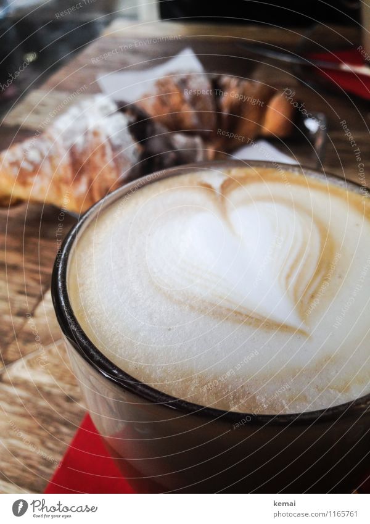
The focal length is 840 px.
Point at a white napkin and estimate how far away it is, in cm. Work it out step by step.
Pixel: (147, 77)
Endpoints: (103, 92), (197, 58)
Span in the image = √((197 - 103)² + (92 - 58)²) = 100 px
Actual span ≈ 8.8 cm
Depth = focal length · actual span / span in the image = 840 · 8.8 / 100 = 73.9 cm
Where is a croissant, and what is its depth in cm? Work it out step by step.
Pixel: (182, 103)
Endpoints: (143, 95), (215, 110)
Span in the image = √((215 - 143)² + (110 - 95)²) = 74 px
Actual span ≈ 6.3 cm
Depth = focal length · actual span / span in the image = 840 · 6.3 / 74 = 71.5 cm
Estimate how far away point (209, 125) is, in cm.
71.3
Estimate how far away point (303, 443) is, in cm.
42.3
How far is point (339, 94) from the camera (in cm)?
79.0
